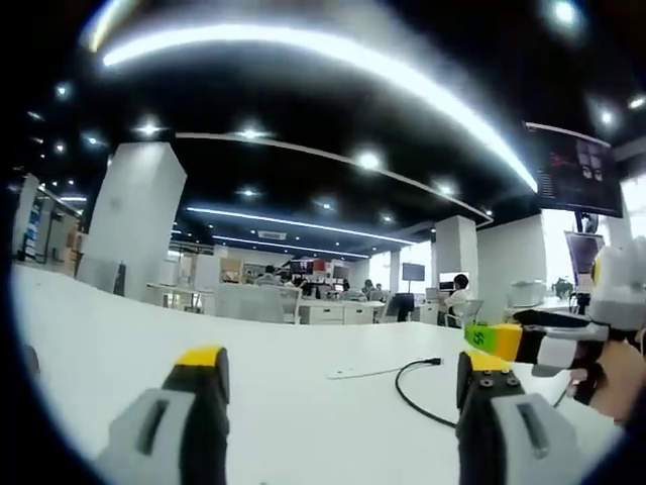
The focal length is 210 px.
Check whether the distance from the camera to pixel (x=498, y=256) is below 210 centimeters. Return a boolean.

False

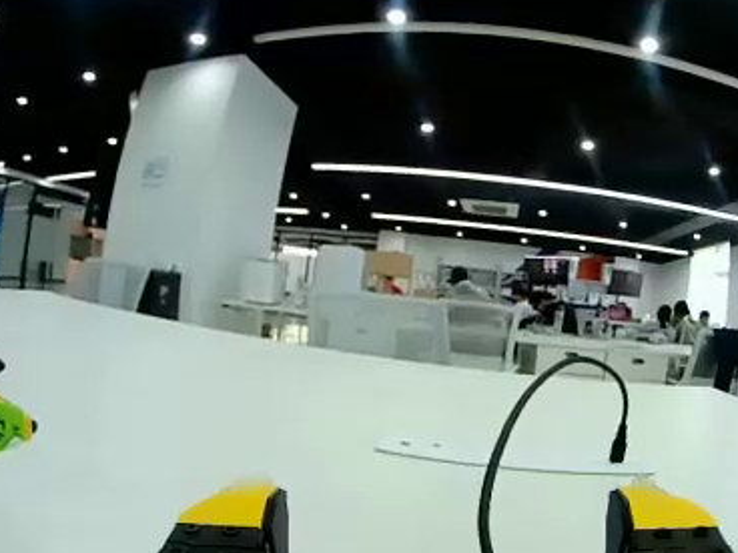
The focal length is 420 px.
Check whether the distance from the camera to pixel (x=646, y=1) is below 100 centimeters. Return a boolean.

False

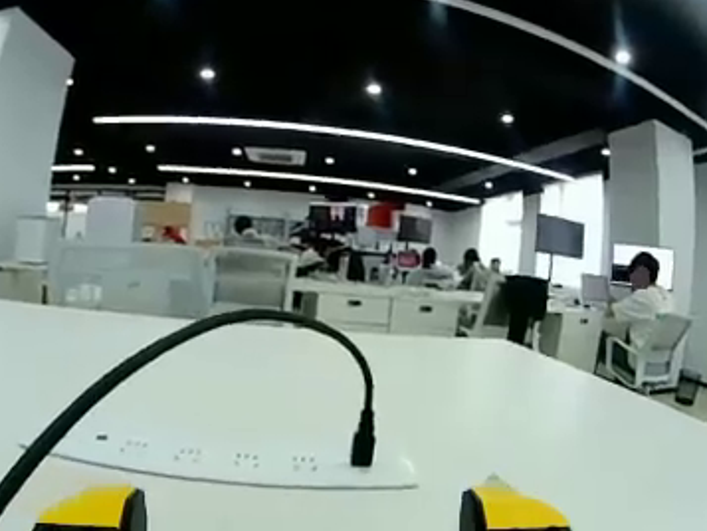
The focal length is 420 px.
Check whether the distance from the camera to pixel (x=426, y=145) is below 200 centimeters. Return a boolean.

False

